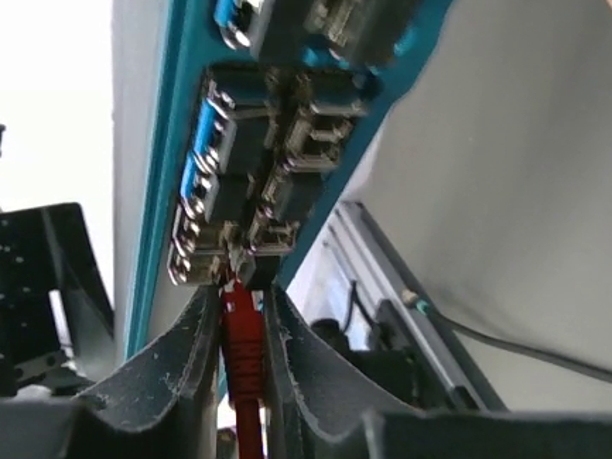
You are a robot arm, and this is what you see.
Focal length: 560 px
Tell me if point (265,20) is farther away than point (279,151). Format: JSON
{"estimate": false}
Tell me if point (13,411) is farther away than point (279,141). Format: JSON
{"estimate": false}
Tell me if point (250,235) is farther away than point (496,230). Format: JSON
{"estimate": false}
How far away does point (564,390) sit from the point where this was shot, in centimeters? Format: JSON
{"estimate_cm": 40.3}
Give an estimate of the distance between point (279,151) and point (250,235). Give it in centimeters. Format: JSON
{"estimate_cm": 2.5}
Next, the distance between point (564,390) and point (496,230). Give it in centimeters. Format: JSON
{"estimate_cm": 13.6}
